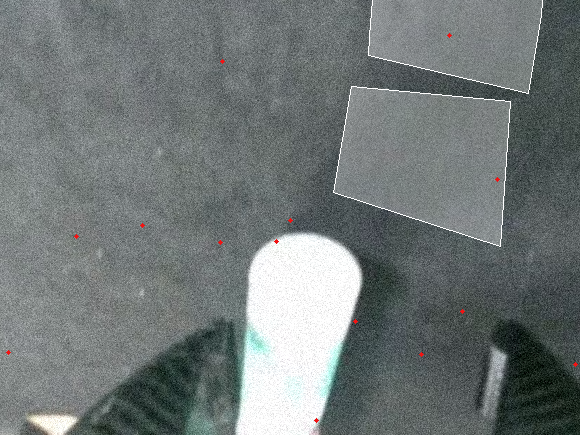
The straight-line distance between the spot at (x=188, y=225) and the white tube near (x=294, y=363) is 0.034 m.
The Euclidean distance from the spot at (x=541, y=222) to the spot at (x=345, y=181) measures 0.033 m.
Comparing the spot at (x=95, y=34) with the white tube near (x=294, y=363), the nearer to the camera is the spot at (x=95, y=34).
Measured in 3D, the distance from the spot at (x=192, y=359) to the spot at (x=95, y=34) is 0.058 m.
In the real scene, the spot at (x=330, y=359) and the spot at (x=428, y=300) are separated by 0.023 m, point to point.
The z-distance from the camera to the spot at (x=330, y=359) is 0.128 m.
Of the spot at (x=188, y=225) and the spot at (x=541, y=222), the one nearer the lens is the spot at (x=541, y=222).
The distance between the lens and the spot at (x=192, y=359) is 0.116 m.
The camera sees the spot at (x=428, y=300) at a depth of 0.125 m.
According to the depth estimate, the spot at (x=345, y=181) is 0.110 m from the camera.
